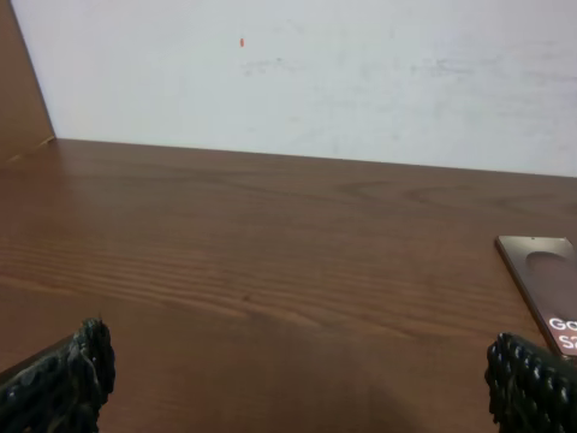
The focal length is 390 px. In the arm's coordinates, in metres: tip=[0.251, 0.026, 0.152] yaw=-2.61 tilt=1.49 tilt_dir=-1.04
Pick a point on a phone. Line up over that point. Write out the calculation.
Phone: pixel (575, 300)
Spot straight below the gripper: below the picture
Error right in the picture ~ 0.238 m
Error up in the picture ~ 0.190 m
Picture right, in the arm's axes = (cos(yaw), sin(yaw)) = (cos(-2.61), sin(-2.61)) = (-0.862, -0.507)
Picture up, in the arm's axes = (-sin(yaw), cos(yaw)) = (0.507, -0.862)
Move = error right * picture right + error up * picture up = 0.238 * (-0.862, -0.507) + 0.190 * (0.507, -0.862) = (-0.109, -0.284) m
New position = tip + move = (0.251, 0.026) + (-0.109, -0.284) = (0.142, -0.258) m
Length of the move = sqrt((-0.109)**2 + (-0.284)**2) = 0.304 m
Lined up already (within 0.02 m)? 0.304 >= 0.02, so no
